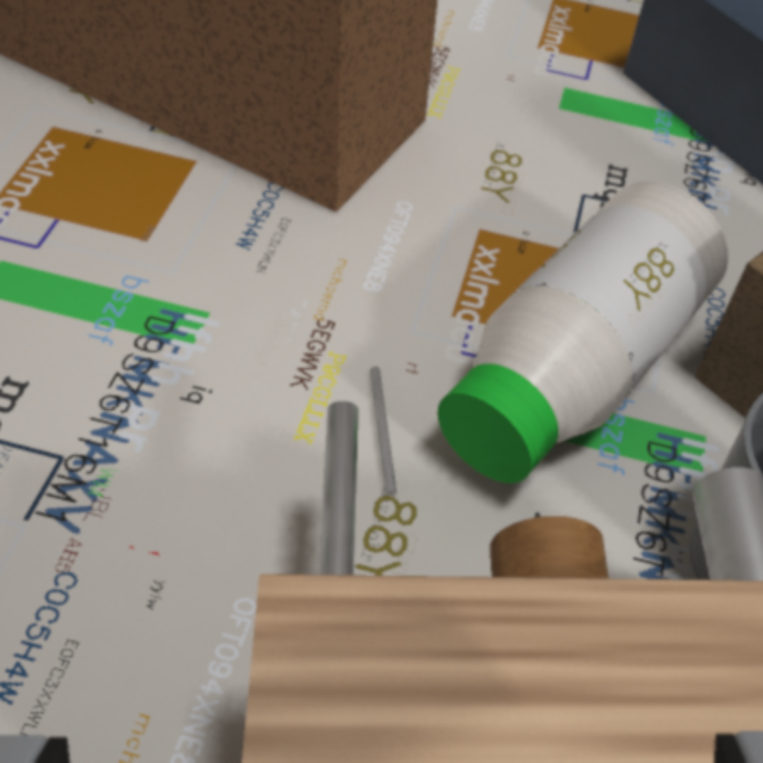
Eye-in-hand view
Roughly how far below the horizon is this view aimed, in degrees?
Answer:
52
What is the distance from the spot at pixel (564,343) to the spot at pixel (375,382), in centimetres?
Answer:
6.2
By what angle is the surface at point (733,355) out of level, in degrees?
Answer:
90
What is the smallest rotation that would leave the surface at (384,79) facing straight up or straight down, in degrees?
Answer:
90
